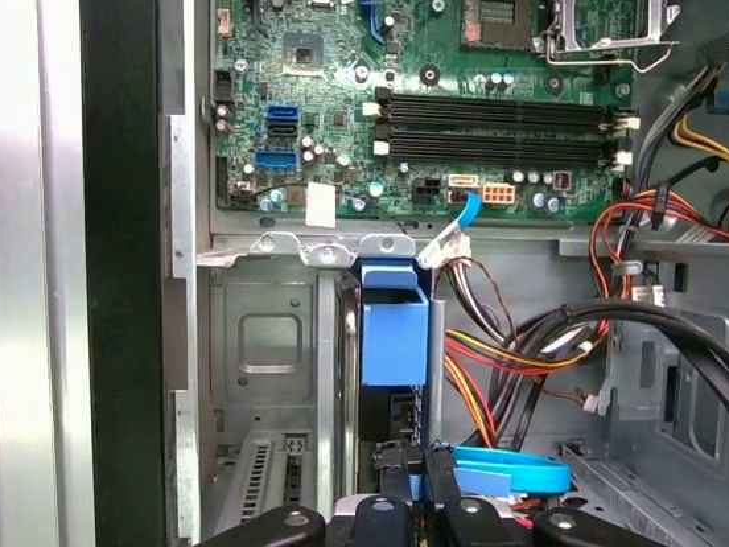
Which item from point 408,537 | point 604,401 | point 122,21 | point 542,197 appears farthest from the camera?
point 542,197

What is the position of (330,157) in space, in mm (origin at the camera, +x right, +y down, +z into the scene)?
(-19, -64, 294)

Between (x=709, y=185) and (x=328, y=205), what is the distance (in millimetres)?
256

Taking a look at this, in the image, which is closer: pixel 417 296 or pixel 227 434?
pixel 417 296

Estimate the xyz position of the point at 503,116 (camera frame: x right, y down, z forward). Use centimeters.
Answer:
(8.0, -9.0, 29.9)

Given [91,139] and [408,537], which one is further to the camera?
[91,139]

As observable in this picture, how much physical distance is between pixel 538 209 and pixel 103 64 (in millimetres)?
244

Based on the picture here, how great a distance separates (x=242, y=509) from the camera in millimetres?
227

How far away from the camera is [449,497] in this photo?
11.9 centimetres

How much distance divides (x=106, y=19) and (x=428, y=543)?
15.3 cm

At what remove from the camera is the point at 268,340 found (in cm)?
31.4

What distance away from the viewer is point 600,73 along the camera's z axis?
0.30 meters

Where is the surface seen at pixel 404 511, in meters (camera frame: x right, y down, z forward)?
(0.009, 0.051, 0.110)

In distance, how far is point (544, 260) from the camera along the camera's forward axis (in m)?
0.32

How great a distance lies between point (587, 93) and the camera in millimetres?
307

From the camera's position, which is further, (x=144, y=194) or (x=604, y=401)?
(x=604, y=401)

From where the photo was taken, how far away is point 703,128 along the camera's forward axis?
327mm

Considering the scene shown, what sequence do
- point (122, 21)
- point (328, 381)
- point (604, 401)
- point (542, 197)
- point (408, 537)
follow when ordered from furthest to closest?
point (542, 197) → point (604, 401) → point (328, 381) → point (122, 21) → point (408, 537)

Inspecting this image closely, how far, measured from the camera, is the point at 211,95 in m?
0.28

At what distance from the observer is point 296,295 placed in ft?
1.03

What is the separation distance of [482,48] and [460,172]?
72 millimetres

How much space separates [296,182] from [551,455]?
23.6 cm

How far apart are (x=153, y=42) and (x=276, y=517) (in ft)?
0.39
